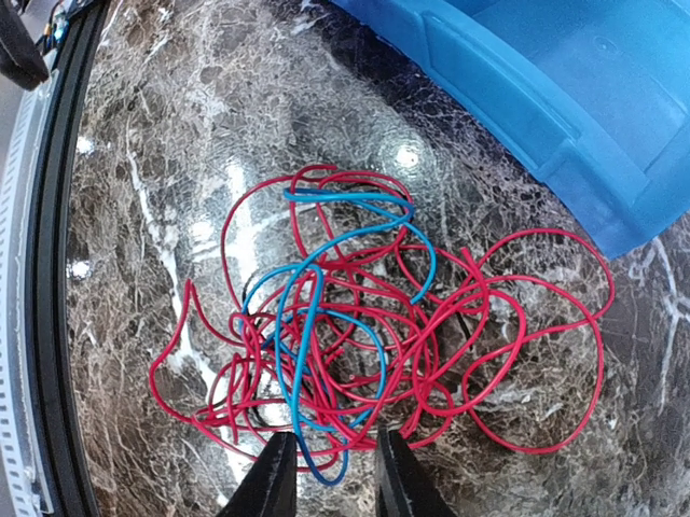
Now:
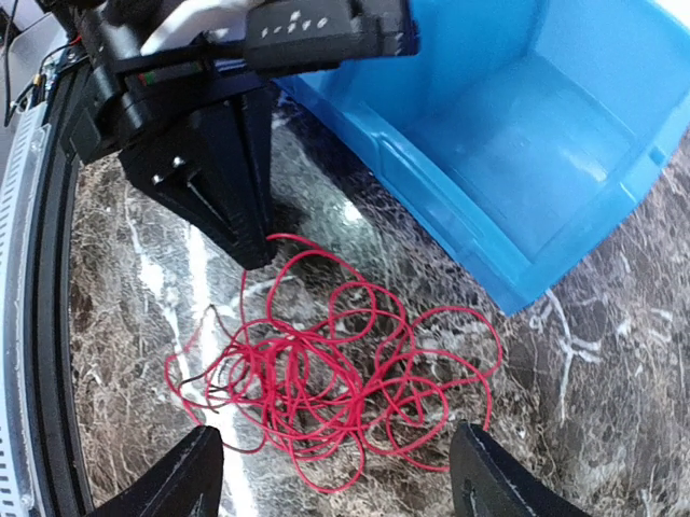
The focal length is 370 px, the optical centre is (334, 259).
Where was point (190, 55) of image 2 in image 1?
out of view
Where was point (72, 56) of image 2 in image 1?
[81, 1]
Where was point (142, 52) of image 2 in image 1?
out of view
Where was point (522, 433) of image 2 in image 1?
[612, 422]
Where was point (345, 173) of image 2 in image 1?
[385, 77]
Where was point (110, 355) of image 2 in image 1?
[105, 311]
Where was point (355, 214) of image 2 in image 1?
[399, 124]
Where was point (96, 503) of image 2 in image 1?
[94, 480]
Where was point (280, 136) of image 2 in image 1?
[304, 41]
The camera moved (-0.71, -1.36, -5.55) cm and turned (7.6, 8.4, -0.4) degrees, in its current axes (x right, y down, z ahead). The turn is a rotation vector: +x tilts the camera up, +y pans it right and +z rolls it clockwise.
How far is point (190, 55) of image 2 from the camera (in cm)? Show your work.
Same point in image 1: out of view, so can't triangulate
Depth ≈ 12.2 cm
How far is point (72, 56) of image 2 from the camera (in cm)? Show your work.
Same point in image 1: (81, 1)
Lens distortion: too large to triangulate
Depth ≈ 33.9 cm
